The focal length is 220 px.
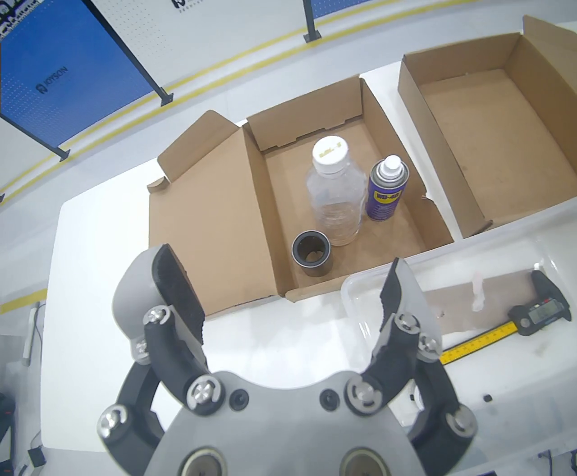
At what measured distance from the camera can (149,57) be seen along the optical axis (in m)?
1.769

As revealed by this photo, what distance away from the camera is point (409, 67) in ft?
1.159

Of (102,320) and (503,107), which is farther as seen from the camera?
(102,320)

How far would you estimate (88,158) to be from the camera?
2218 mm

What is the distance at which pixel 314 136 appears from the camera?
41.2 cm

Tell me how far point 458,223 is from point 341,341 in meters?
0.239

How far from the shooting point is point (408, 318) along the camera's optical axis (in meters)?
0.086

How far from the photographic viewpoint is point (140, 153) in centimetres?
196.5

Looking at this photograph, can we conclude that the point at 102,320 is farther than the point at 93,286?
No

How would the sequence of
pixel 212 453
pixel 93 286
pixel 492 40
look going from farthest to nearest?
pixel 93 286, pixel 492 40, pixel 212 453

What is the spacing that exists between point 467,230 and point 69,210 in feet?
2.912

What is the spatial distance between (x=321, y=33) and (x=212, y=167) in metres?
2.277

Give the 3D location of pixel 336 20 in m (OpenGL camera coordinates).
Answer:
(0.463, 2.005, -1.771)

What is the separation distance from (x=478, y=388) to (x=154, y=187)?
0.646 meters

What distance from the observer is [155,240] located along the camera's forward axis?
43.4 centimetres

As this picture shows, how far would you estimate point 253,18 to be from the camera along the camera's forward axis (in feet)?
5.448

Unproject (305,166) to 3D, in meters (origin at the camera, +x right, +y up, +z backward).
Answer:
(0.040, 0.150, -0.397)
